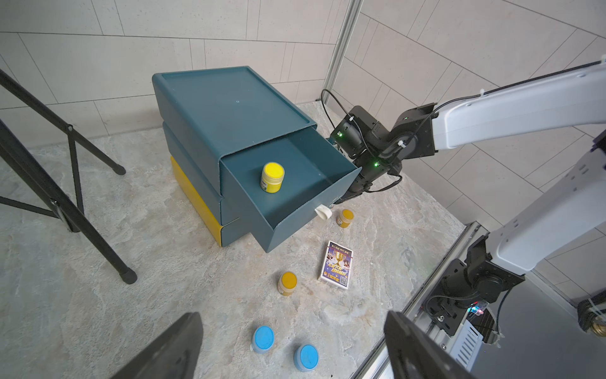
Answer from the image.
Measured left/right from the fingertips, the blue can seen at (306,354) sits 1.9 cm right.
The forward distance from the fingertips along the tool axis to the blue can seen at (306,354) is 12.8 cm.
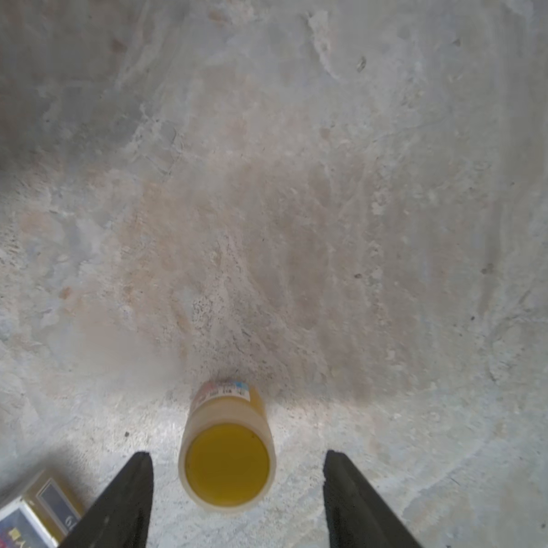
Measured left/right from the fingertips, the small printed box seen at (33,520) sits 8.5 cm left.
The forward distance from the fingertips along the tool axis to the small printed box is 0.9 cm.
